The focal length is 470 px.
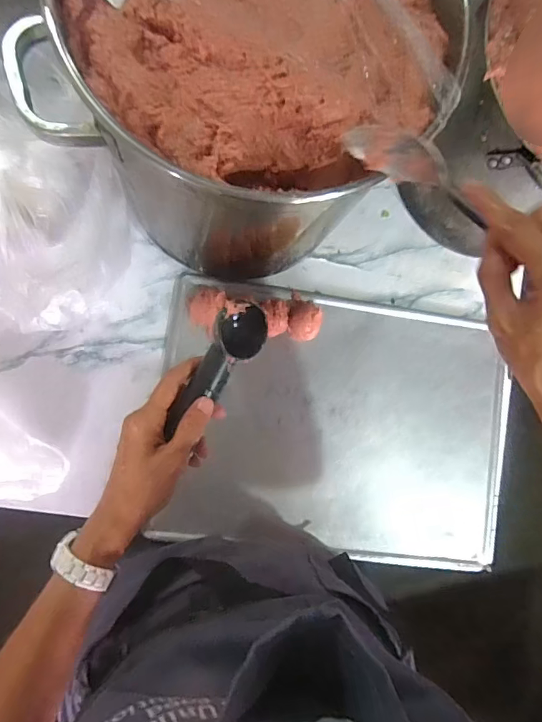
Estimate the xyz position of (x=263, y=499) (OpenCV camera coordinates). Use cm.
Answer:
(-1.0, 17.6, 60.2)

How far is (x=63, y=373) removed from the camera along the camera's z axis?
58.2 cm

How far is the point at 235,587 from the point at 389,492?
0.32 meters

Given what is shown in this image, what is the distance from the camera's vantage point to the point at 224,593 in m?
0.36

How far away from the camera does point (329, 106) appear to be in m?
0.33

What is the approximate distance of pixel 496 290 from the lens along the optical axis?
282 millimetres

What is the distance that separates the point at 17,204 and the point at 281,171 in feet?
0.94

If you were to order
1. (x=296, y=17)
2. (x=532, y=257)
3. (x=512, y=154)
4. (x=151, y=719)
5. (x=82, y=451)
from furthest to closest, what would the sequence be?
(x=82, y=451) > (x=512, y=154) > (x=296, y=17) > (x=532, y=257) > (x=151, y=719)

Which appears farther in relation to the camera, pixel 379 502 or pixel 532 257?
pixel 379 502

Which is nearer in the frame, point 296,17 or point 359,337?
point 296,17

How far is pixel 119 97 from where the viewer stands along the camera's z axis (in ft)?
1.04

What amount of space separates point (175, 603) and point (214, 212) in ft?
1.22

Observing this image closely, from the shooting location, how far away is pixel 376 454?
0.63m

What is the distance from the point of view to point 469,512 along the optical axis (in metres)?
0.64

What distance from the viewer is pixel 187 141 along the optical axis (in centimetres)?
32.9

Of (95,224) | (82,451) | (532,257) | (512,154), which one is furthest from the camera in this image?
(82,451)

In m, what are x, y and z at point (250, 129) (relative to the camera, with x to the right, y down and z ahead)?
(-0.015, -0.164, 0.335)

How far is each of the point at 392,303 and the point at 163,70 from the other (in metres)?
0.42

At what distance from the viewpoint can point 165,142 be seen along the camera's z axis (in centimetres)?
32.6

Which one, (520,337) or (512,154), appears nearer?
(520,337)

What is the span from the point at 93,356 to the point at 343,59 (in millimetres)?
428

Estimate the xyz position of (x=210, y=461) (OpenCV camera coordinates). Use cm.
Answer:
(-7.5, 12.6, 59.4)

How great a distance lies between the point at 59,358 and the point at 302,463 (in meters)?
0.33
